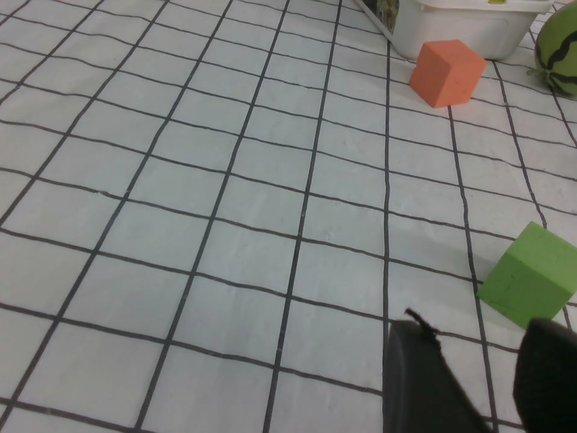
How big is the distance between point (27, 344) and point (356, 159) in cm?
22.5

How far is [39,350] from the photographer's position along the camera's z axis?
21.0cm

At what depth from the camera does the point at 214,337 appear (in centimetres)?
23.3

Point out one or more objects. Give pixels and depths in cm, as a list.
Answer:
- green cube (533,276): 26.2 cm

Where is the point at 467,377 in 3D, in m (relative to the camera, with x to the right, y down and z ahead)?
(0.080, 0.072, 0.247)

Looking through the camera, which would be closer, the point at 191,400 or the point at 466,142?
the point at 191,400

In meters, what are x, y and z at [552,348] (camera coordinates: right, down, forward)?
(0.049, 0.025, 0.105)

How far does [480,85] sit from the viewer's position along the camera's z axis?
467 mm

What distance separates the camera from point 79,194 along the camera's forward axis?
0.279 m

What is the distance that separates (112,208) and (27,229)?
0.042 meters

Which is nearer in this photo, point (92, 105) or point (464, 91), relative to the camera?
point (92, 105)

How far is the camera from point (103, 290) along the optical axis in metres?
0.238

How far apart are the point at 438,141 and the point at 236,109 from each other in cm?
14.5

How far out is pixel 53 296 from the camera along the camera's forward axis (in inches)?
9.06

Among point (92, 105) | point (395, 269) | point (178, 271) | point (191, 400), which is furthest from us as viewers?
point (92, 105)

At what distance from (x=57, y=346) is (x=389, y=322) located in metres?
0.148

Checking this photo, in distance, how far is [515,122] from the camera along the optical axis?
43.5 cm

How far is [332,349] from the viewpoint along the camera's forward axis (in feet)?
0.794
